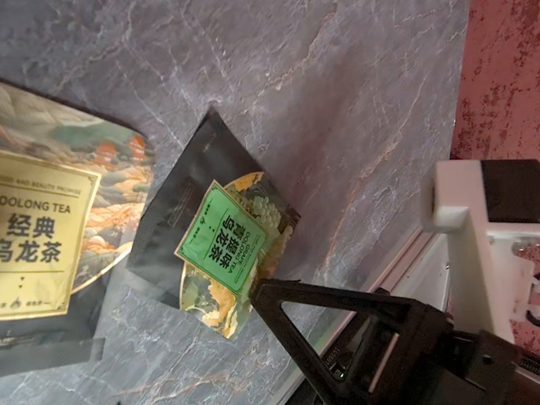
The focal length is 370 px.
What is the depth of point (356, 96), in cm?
24.0
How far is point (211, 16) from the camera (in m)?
0.15
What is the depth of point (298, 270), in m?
0.25
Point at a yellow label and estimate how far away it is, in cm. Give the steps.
Location: (29, 195)
Edges: (6, 319), (40, 160)
Apparent size = √((40 - 6)² + (319 - 160)²) = 163 px
Physical size ≈ 5.0 cm
Depth = focal length × physical size / apparent size = 370 × 5.0 / 163 = 11.3 cm
